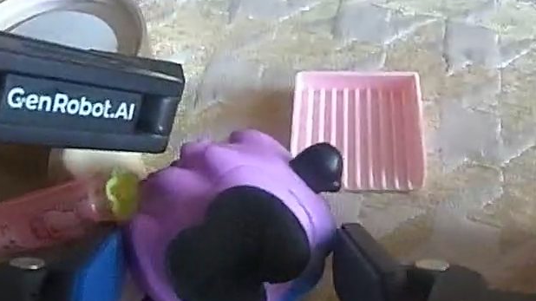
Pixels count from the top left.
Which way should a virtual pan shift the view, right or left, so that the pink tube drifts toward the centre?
left
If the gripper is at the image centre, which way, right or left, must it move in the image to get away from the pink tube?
right
